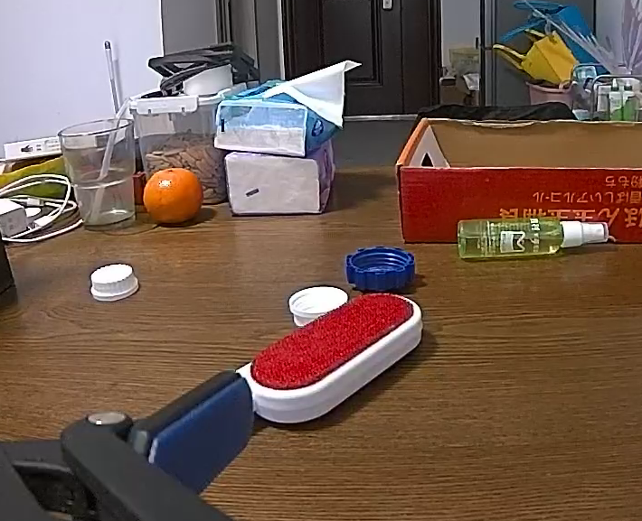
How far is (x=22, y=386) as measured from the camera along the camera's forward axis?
429 millimetres

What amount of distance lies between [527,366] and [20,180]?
666mm

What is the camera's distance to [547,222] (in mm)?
546

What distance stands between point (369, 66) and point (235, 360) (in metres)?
4.72

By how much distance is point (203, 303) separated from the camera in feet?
1.74

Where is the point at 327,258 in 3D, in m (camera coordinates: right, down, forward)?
(0.006, -0.002, 0.597)

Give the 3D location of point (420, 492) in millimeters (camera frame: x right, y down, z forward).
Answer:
(44, 112, 310)

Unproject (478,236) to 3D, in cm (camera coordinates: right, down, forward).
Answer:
(13.0, -2.0, 54.9)

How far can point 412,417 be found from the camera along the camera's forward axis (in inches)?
14.44

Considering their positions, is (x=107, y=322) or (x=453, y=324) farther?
(x=107, y=322)

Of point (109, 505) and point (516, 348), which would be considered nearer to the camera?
point (109, 505)

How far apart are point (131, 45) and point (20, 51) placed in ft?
1.99

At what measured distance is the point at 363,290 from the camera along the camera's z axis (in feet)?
1.71

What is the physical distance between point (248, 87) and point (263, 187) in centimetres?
13.6

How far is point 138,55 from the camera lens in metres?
2.88

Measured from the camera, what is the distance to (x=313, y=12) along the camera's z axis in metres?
4.80

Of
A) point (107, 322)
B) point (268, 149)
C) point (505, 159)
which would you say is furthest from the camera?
point (505, 159)

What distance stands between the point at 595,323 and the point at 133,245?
1.455ft

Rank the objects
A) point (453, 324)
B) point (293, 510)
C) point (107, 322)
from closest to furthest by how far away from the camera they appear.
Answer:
point (293, 510) → point (453, 324) → point (107, 322)

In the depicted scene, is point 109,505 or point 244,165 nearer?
point 109,505

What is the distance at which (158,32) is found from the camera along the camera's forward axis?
283.2 cm

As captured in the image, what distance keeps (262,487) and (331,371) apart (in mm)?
78

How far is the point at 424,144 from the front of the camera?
712 millimetres
